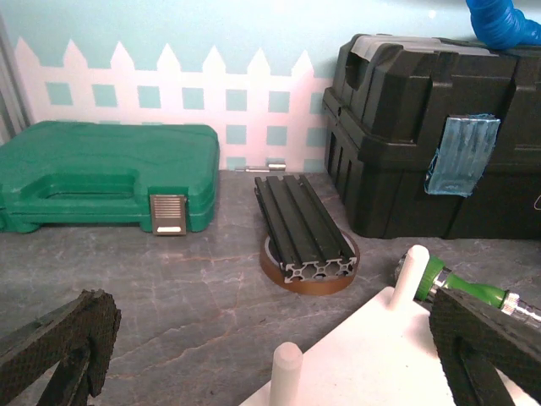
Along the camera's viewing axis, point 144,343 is 9 inches out.
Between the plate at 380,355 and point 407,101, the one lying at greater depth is point 407,101.
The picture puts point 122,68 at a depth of 17 inches.
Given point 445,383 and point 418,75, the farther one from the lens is point 418,75.
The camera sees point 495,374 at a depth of 3 inches.
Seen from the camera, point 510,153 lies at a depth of 12 inches.
